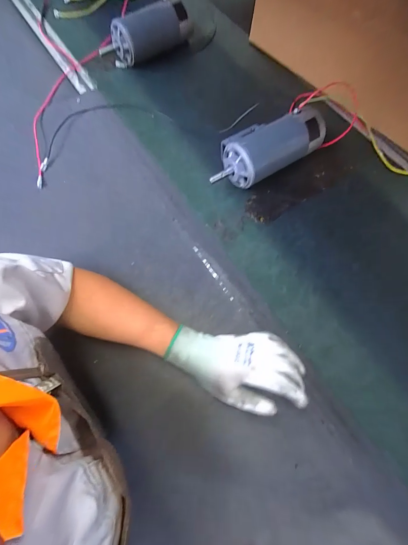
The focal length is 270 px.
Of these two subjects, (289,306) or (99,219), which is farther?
(99,219)

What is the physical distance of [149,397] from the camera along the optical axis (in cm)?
37.3

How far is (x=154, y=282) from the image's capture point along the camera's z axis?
1.450ft

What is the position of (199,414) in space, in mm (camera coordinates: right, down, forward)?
(-6, 194, 369)

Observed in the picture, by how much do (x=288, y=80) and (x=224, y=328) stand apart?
58.7cm

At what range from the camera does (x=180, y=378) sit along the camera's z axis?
389 mm

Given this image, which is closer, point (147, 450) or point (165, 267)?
point (147, 450)

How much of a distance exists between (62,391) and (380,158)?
2.212 feet

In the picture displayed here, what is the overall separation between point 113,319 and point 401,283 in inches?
17.96

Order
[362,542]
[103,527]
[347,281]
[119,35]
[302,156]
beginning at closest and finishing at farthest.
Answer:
[103,527] → [362,542] → [347,281] → [302,156] → [119,35]

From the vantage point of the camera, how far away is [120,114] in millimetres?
566

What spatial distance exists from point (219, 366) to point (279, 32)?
90.6cm

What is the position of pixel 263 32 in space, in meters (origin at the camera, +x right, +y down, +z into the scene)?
(0.169, -0.683, 0.771)

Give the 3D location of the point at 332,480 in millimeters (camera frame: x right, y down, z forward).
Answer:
(165, 267, 348)

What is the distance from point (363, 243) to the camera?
478mm

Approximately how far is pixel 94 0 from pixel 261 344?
0.943 metres

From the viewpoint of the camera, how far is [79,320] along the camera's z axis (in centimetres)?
36.1

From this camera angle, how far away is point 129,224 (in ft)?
1.577

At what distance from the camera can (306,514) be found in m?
0.335

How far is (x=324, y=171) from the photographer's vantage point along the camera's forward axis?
541 millimetres

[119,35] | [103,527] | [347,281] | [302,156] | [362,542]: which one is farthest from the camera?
[119,35]

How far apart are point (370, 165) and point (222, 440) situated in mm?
576

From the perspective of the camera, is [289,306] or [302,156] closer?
[289,306]
